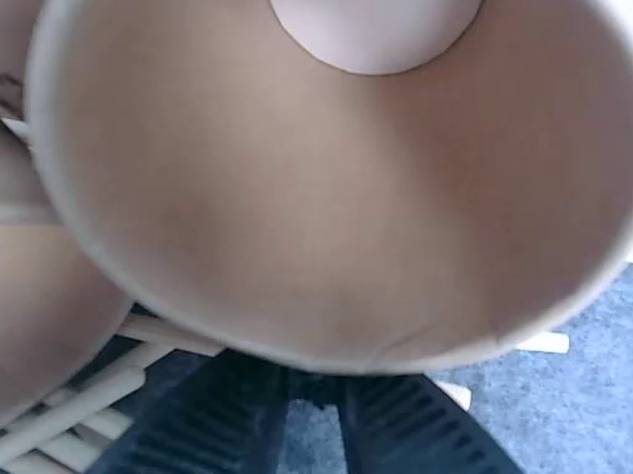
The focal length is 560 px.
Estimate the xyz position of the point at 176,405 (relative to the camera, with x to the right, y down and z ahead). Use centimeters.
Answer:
(-2.3, 2.8, 9.7)

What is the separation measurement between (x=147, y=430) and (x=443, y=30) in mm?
101

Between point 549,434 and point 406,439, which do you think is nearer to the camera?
point 406,439

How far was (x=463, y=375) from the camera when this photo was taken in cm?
13.4

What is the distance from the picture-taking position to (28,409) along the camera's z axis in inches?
5.31

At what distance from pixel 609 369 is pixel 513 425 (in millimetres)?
26

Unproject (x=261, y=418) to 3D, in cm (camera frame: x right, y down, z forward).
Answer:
(-0.9, 3.0, 9.7)

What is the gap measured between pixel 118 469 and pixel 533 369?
0.09m

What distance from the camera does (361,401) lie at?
0.10 meters

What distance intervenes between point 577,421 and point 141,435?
9.7 centimetres

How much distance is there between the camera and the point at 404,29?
0.13 m

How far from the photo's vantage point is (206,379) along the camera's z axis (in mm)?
104

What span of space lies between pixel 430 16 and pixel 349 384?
0.08 meters

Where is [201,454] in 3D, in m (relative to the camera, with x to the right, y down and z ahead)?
(-0.017, 0.033, 0.088)

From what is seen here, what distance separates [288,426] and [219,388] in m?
0.04

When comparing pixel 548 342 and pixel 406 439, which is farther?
pixel 548 342

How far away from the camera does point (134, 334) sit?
0.14m

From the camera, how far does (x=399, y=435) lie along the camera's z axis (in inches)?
3.55

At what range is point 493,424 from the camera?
132 mm

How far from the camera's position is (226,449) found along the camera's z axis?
8.9 cm
